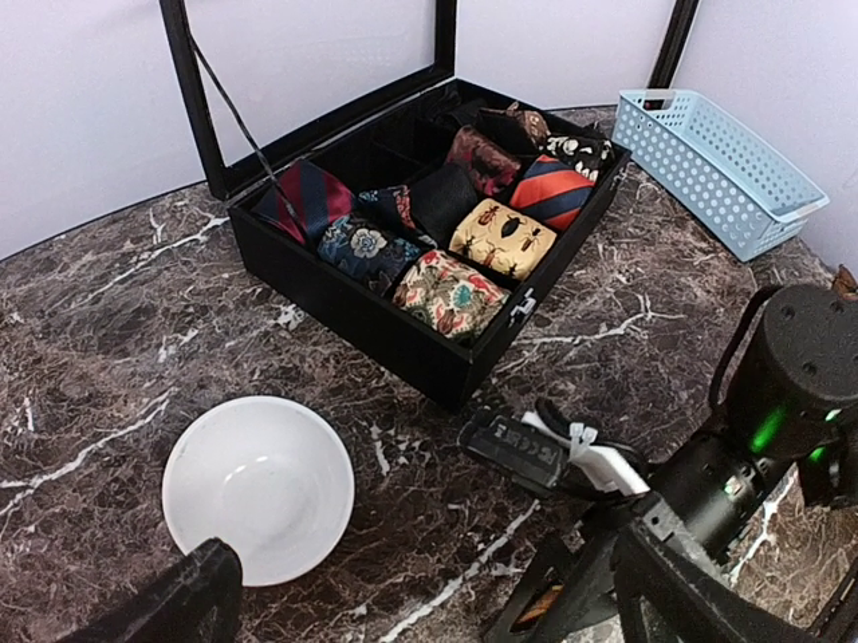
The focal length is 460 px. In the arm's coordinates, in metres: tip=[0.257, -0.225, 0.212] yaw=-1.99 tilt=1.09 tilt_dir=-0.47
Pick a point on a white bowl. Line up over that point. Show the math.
White bowl: pixel (258, 476)
Going straight down, the gripper lands at: (399, 609)
Offset right in the image ≈ -0.096 m
Offset up in the image ≈ 0.082 m
Image right, in the arm's axes = (cos(yaw), sin(yaw)) = (cos(-1.99), sin(-1.99)) = (-0.407, -0.913)
Image up, in the arm's axes = (-sin(yaw), cos(yaw)) = (0.913, -0.407)
Move = offset right · image right + offset up · image up = -0.096 · (-0.407, -0.913) + 0.082 · (0.913, -0.407) = (0.114, 0.054) m
Target = tip + move = (0.257, -0.225) + (0.114, 0.054) = (0.371, -0.171) m
Distance to move = √(0.114² + 0.054²) = 0.126 m
Already lined up (within 0.02 m)? 0.126 ≥ 0.02, so no
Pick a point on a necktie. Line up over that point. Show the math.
Necktie: pixel (553, 193)
Going straight down, the gripper lands at: (399, 609)
Offset right in the image ≈ 0.131 m
Offset up in the image ≈ 0.319 m
Image right, in the arm's axes = (cos(yaw), sin(yaw)) = (cos(-1.99), sin(-1.99)) = (-0.407, -0.913)
Image up, in the arm's axes = (-sin(yaw), cos(yaw)) = (0.913, -0.407)
Move = offset right · image right + offset up · image up = 0.131 · (-0.407, -0.913) + 0.319 · (0.913, -0.407) = (0.238, -0.249) m
Target = tip + move = (0.257, -0.225) + (0.238, -0.249) = (0.495, -0.474) m
Distance to move = √(0.238² + (-0.249)²) = 0.344 m
Already lined up (within 0.02 m)? 0.344 ≥ 0.02, so no
